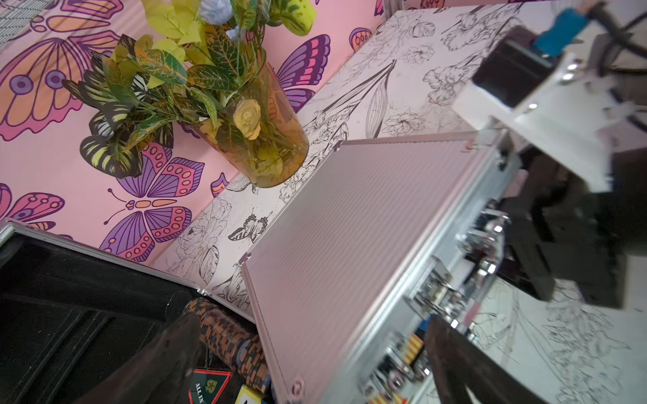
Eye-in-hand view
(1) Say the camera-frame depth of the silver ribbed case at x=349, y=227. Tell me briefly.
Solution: The depth is 0.190 m.
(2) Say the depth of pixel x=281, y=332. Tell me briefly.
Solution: The depth is 0.171 m.
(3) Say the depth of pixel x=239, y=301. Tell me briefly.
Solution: The depth is 0.333 m.
